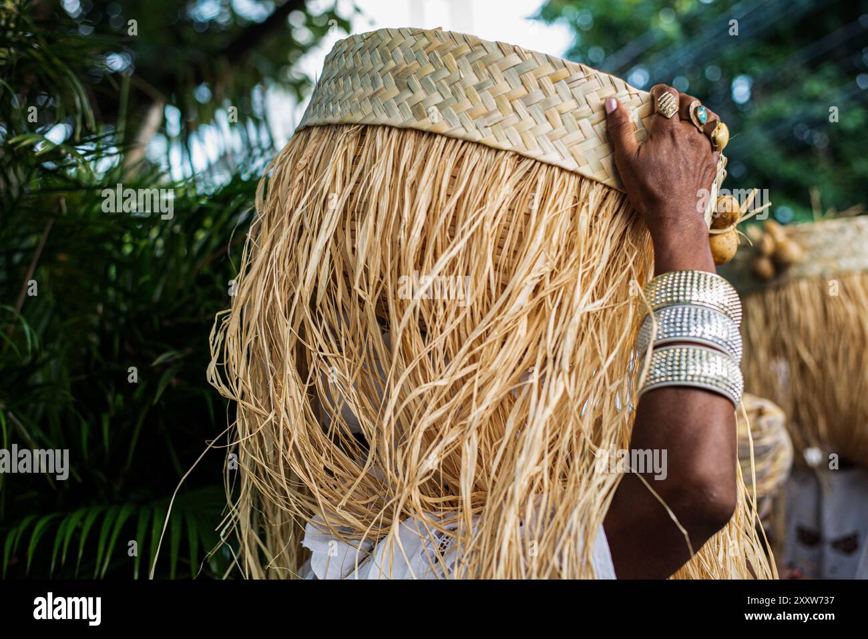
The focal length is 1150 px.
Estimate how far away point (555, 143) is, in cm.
90.2
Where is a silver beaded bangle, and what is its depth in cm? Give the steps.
Location: (694, 370)
Edge pixels: (650, 366), (743, 379)
Span in pixels = √((743 - 650)² + (379 - 366)²) = 94 px
Actual span ≈ 6.9 cm
Depth = focal length × actual span / span in pixels = 1150 × 6.9 / 94 = 84.4 cm
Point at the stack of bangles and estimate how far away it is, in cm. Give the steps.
Location: (694, 333)
Edge pixels: (680, 271), (706, 389)
Span in pixels = √((706 - 680)² + (389 - 271)²) = 121 px
Actual span ≈ 9.0 cm
Depth = focal length × actual span / span in pixels = 1150 × 9.0 / 121 = 85.5 cm
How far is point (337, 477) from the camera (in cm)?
97.7
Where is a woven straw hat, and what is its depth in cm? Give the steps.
Location: (479, 98)
Edge pixels: (323, 70), (722, 161)
Span in pixels = √((722 - 323)² + (161 - 70)²) = 409 px
Actual span ≈ 32.2 cm
Depth = focal length × actual span / span in pixels = 1150 × 32.2 / 409 = 90.5 cm
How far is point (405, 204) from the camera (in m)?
0.909
